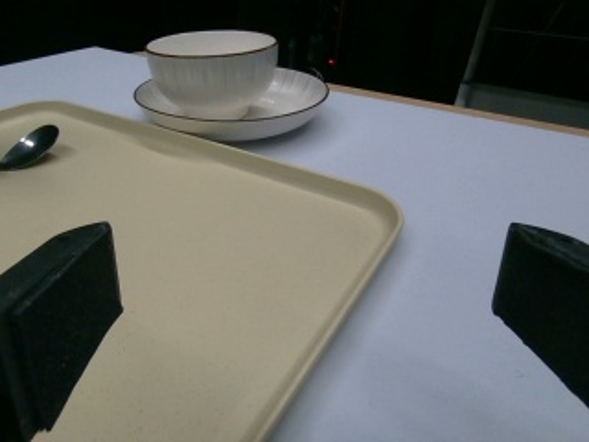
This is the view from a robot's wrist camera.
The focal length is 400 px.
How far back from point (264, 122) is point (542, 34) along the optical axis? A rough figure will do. 118 cm.
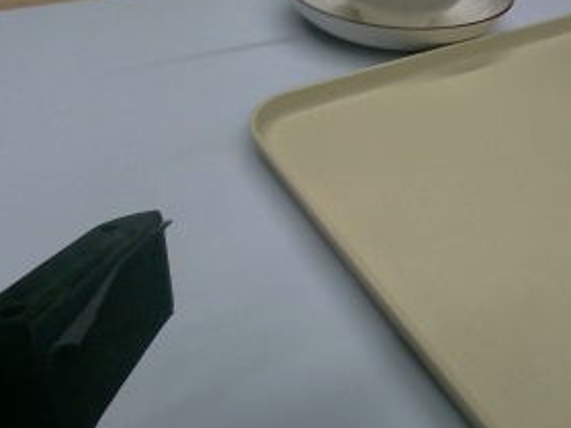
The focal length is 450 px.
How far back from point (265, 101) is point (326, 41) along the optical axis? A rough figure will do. 8 cm.
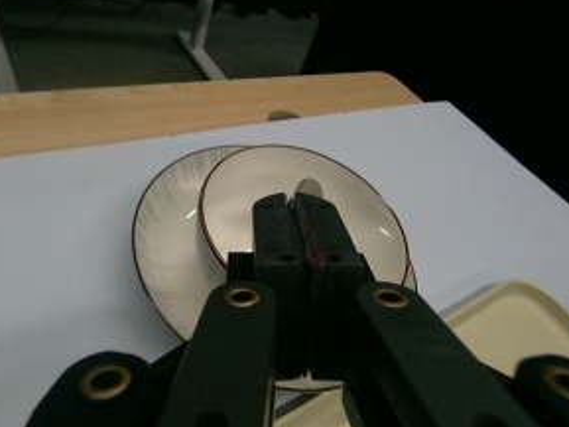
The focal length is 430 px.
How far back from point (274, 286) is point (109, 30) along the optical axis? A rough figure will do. 157 cm.
